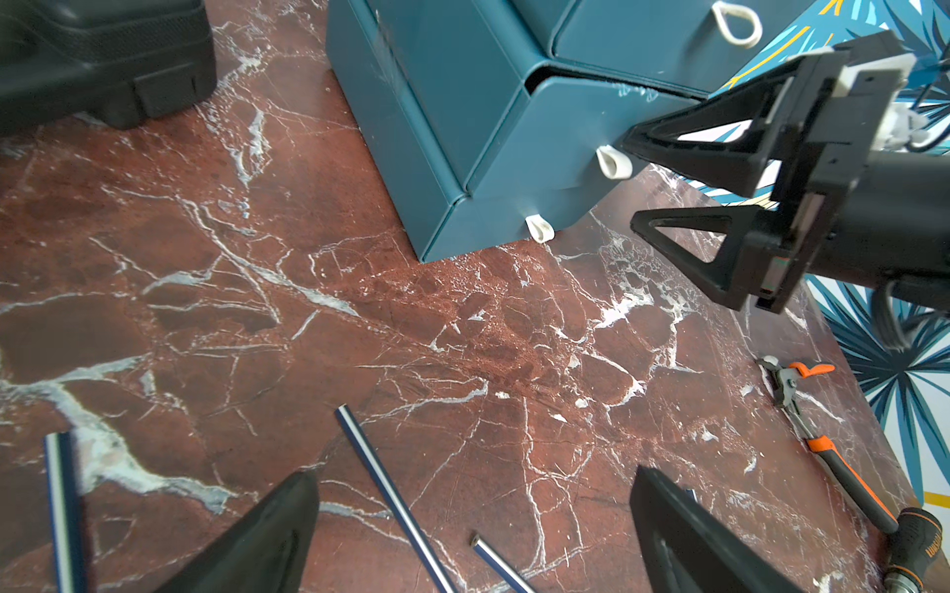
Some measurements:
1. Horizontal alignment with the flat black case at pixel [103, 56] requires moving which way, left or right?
left
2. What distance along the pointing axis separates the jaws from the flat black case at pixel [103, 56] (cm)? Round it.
13
